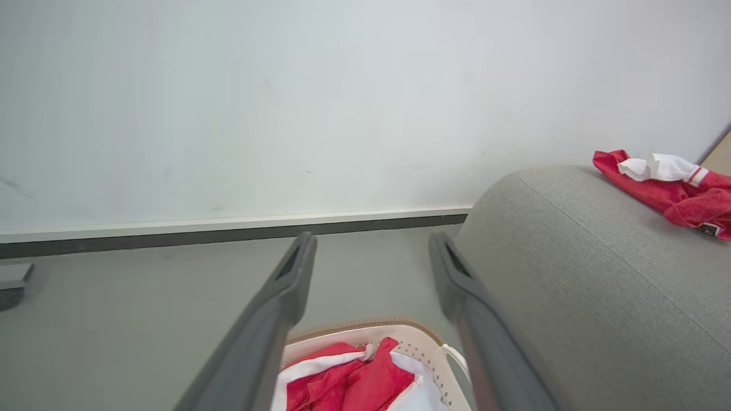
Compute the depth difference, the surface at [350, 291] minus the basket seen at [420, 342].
Roughly 20.7 cm
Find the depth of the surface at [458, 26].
Roughly 54.4 cm
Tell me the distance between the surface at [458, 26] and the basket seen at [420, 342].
Roughly 59.6 cm
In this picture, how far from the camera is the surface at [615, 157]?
Roughly 48.3 cm
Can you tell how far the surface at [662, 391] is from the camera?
Roughly 29.9 cm
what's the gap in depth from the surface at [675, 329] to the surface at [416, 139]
Roughly 37.6 cm
